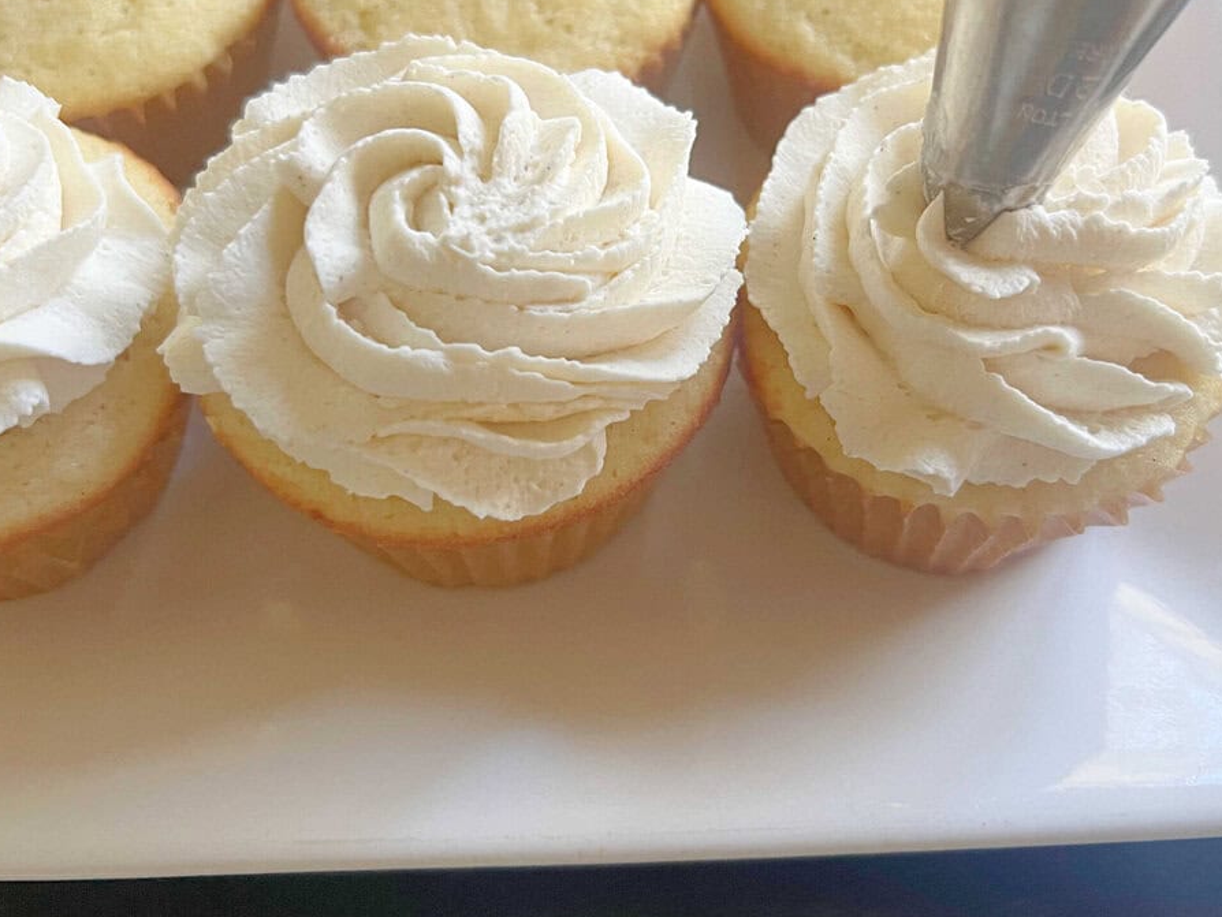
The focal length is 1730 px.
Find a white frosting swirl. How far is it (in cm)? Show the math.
Pixel: (449, 274)
Edge pixels: (178, 289), (734, 253)
Size in the image = √((734 - 178)² + (289 - 253)²) = 557 px
Real size ≈ 6.8 cm
Distance = focal length × real size / size in the image = 1730 × 6.8 / 557 = 21.1 cm
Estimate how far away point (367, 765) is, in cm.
22.0
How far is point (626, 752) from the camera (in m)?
0.22
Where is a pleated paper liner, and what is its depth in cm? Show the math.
Pixel: (972, 507)
Edge pixels: (775, 458), (1159, 498)
Size in the image = √((1159 - 775)² + (498 - 458)²) = 386 px
Real size ≈ 5.1 cm
Distance = focal length × real size / size in the image = 1730 × 5.1 / 386 = 22.9 cm
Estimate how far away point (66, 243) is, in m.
0.22
